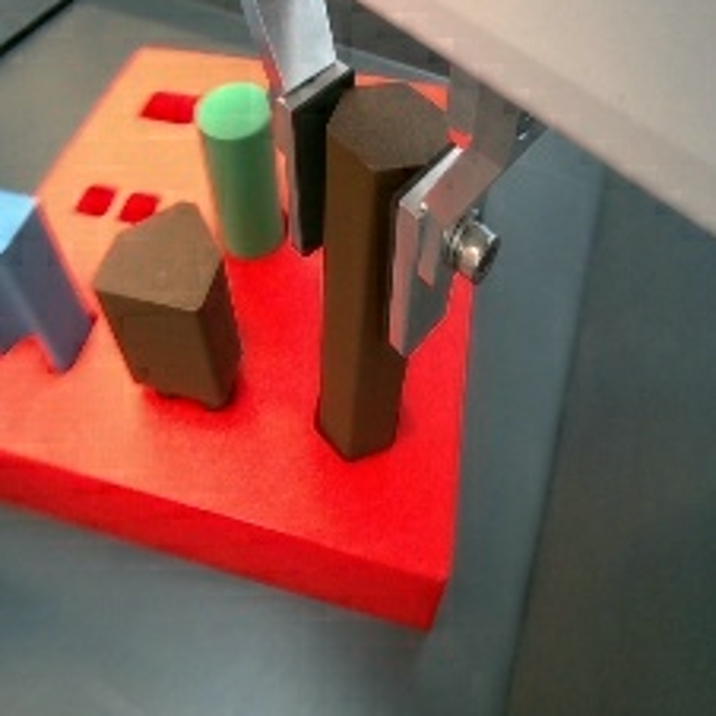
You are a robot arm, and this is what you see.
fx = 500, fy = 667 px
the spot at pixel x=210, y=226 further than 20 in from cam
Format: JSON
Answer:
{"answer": false}
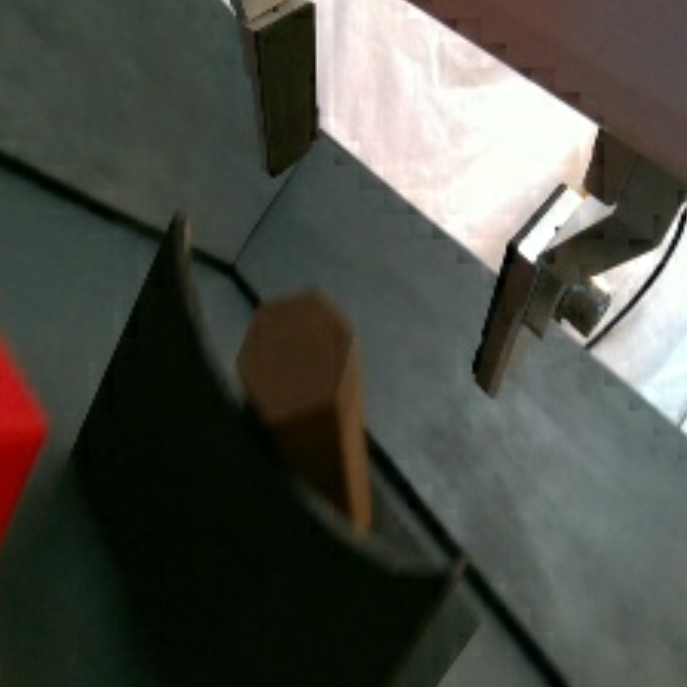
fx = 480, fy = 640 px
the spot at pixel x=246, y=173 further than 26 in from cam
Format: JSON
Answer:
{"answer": false}
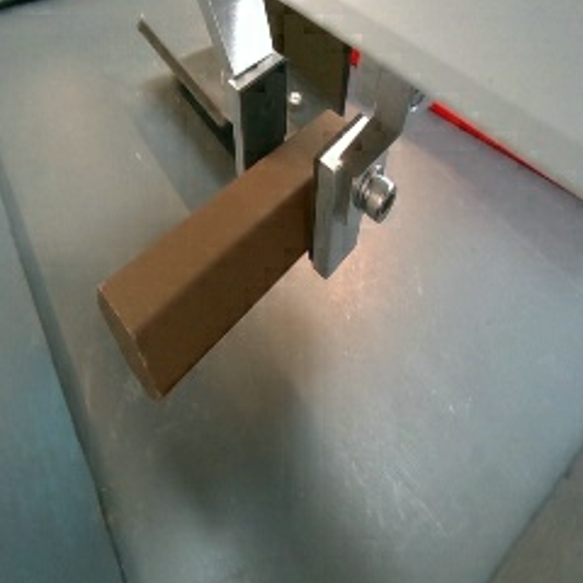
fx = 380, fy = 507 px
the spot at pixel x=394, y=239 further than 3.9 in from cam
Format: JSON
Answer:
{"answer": true}
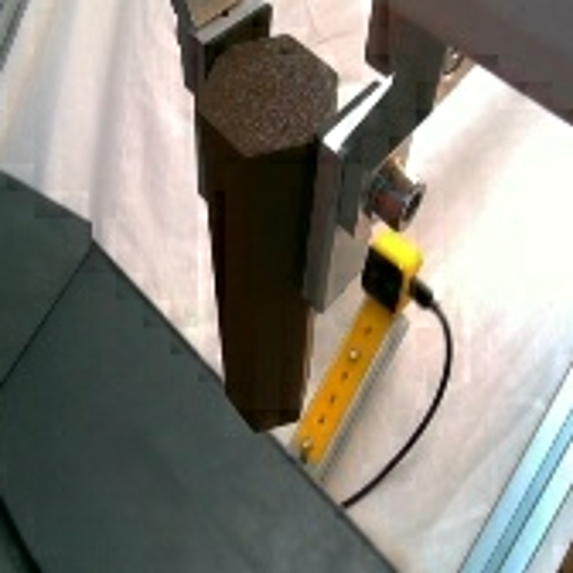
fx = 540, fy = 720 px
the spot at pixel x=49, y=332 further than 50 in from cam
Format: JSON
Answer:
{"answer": false}
